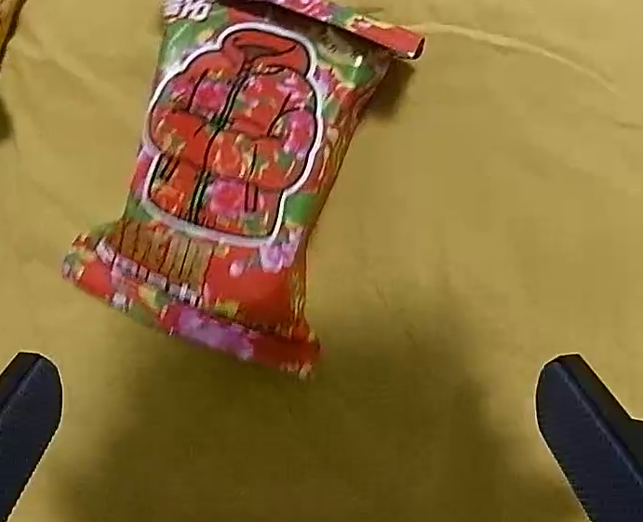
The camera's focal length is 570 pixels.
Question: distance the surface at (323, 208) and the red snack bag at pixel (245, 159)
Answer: 2.9 cm

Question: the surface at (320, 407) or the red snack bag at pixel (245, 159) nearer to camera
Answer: the red snack bag at pixel (245, 159)

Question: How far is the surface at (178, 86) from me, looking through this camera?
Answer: 14.0 cm

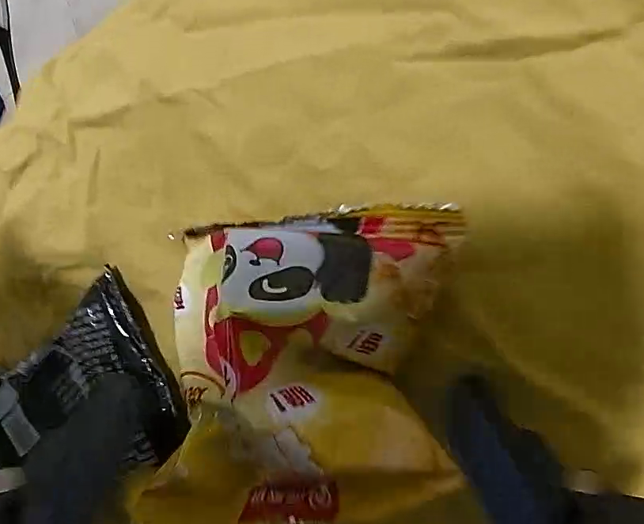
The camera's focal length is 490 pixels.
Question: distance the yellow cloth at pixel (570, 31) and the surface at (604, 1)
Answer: 1.3 cm

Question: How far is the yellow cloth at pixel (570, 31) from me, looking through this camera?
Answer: 9.7 cm

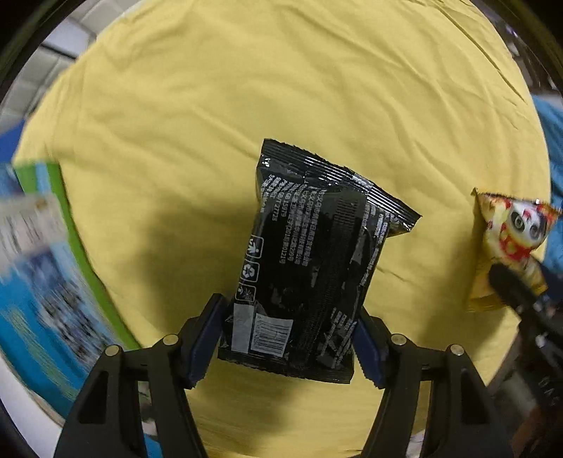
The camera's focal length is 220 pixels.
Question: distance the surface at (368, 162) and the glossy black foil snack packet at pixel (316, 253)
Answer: 5.1 cm

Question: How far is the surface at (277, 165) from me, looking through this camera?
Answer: 8.6 cm

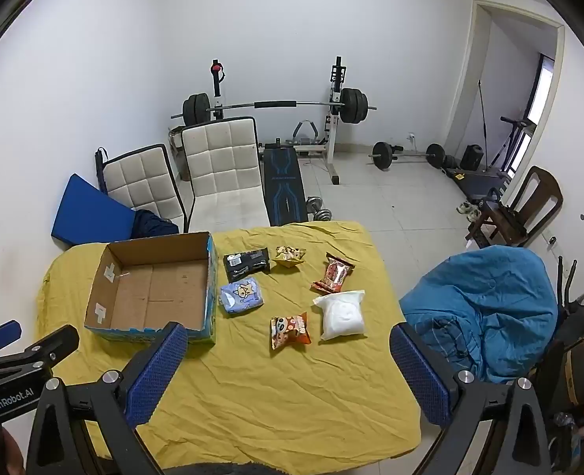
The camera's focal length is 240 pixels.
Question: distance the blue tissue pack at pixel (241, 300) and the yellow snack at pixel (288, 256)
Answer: 16.3 cm

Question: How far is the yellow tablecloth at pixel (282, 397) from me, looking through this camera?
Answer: 41.6 cm

